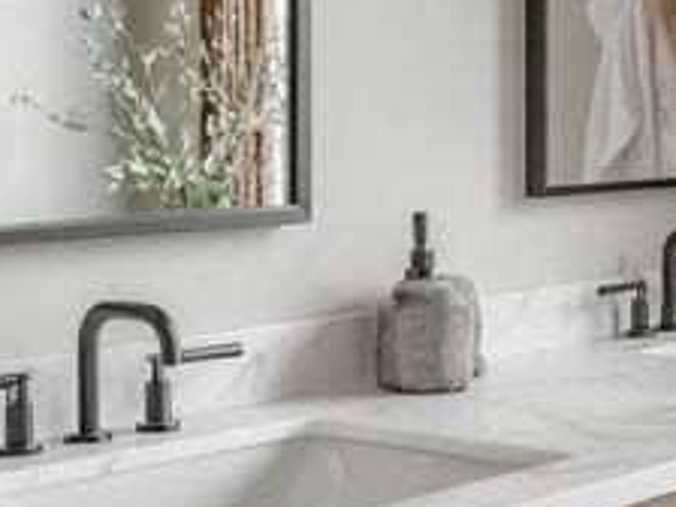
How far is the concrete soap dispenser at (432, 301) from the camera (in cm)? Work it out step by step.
Edge pixels: (422, 210), (422, 396)
True size ≈ 22.6 cm
Apparent size = 396 − 210 = 186 px
Focal length ≈ 1850 px
Distance = focal length × true size ÷ apparent size = 1850 × 22.6 ÷ 186 = 224.8 cm
